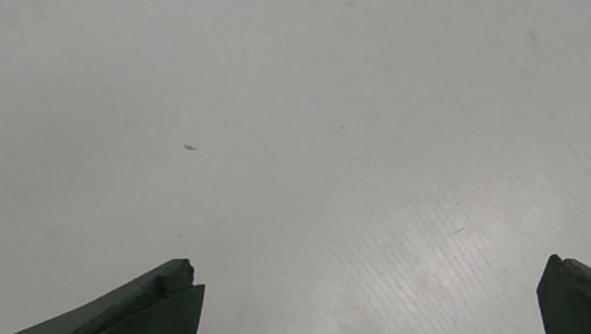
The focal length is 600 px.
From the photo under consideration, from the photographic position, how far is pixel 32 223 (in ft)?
1.121

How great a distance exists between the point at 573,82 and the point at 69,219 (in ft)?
1.026

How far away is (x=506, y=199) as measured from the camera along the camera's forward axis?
1.124 feet

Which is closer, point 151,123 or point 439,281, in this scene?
point 439,281

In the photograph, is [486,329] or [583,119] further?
[583,119]

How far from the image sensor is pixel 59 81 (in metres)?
0.366

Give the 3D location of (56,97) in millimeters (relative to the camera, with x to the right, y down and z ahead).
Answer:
(-134, -39, 363)

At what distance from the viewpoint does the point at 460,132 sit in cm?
35.5

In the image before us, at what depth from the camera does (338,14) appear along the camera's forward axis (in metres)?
0.378

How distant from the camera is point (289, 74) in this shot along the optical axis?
1.202 feet

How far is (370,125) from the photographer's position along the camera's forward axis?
1.170 ft

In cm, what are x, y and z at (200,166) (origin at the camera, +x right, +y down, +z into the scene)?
(-5.3, 0.0, 35.0)

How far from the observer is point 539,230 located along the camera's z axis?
33.7 centimetres

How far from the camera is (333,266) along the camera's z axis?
13.09 inches

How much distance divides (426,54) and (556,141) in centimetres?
9.8

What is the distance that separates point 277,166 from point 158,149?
6.8cm

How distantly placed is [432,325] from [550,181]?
0.115 metres

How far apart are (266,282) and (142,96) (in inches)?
5.12

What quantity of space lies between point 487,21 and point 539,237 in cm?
14.4

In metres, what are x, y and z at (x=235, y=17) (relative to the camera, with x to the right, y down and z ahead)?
(-0.035, -0.091, 0.378)
